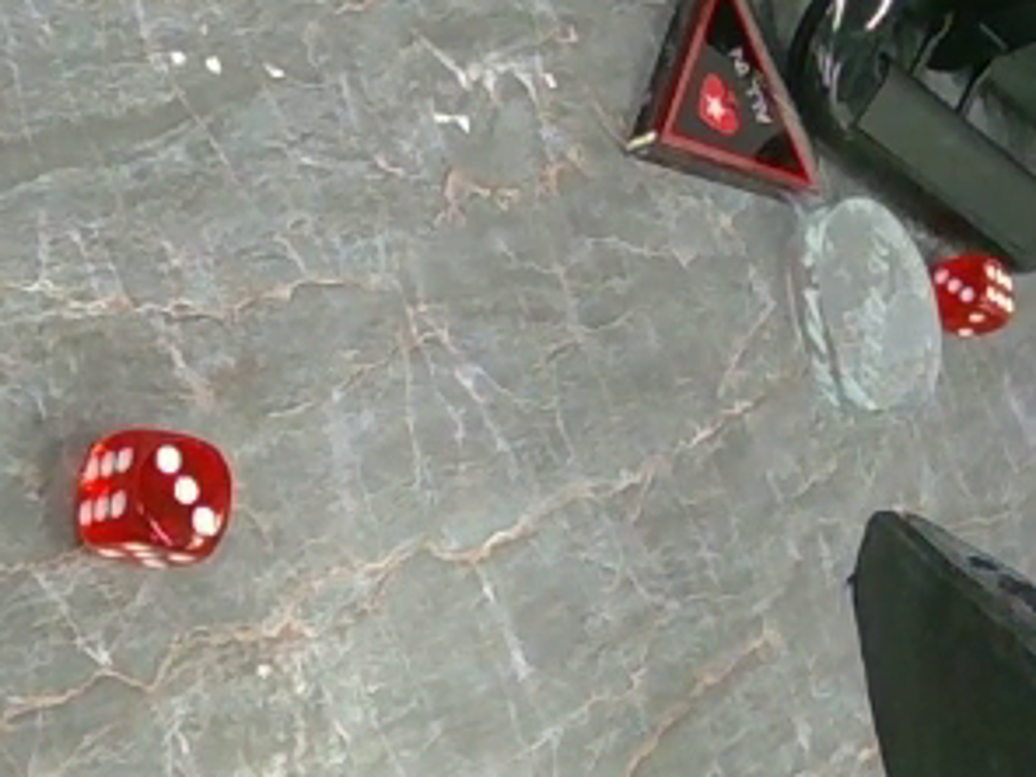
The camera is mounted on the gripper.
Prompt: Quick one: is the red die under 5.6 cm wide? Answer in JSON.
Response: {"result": true}

